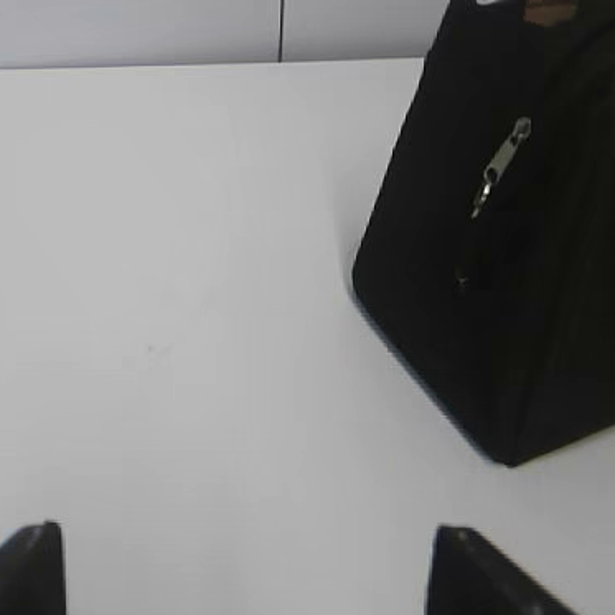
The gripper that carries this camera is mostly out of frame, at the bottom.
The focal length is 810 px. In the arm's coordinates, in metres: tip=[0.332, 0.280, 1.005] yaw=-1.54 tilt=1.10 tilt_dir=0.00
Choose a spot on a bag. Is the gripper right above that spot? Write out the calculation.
Bag: pixel (559, 295)
Spot straight below the gripper: below the image
Error right in the image ≈ 0.140 m
Error up in the image ≈ 0.196 m
Image right, in the arm's axes = (cos(yaw), sin(yaw)) = (cos(-1.54), sin(-1.54)) = (0.031, -1.000)
Image up, in the arm's axes = (-sin(yaw), cos(yaw)) = (1.000, 0.031)
Move = error right × image right + error up × image up = 0.140 × (0.031, -1.000) + 0.196 × (1.000, 0.031) = (0.200, -0.134) m
New position = tip + move = (0.332, 0.280) + (0.200, -0.134) = (0.532, 0.146) m
Distance to move = √(0.200² + (-0.134)²) = 0.241 m
Lined up (within 0.02 m)? 0.241 ≥ 0.02, so no
